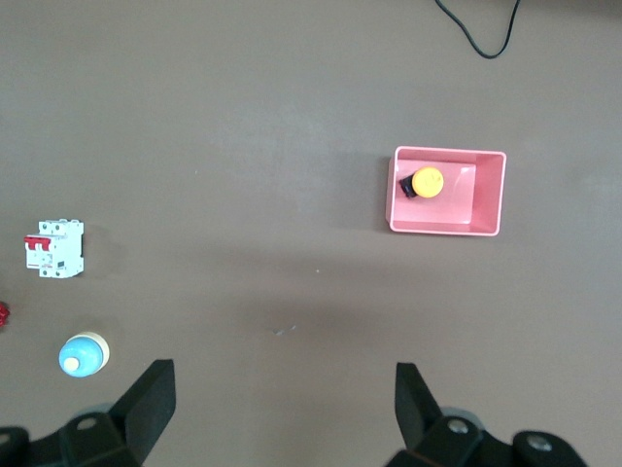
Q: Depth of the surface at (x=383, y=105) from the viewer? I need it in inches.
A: 21.2 in
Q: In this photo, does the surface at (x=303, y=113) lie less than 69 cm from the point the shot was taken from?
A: Yes
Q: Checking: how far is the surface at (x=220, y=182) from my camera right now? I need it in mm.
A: 549 mm
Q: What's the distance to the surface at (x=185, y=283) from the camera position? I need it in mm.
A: 565 mm
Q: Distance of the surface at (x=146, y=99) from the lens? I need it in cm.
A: 53.4 cm
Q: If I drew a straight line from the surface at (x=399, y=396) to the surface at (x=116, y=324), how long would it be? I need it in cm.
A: 55.1 cm
